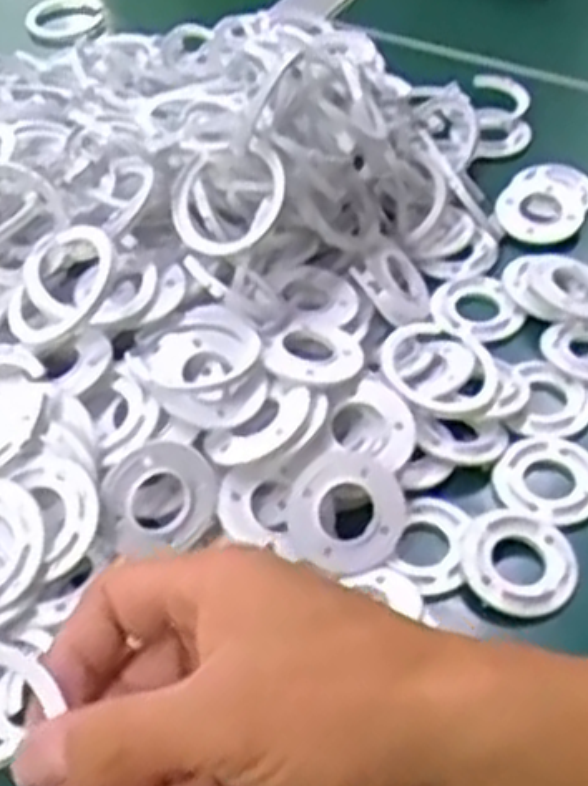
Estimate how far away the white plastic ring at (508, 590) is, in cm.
43.3
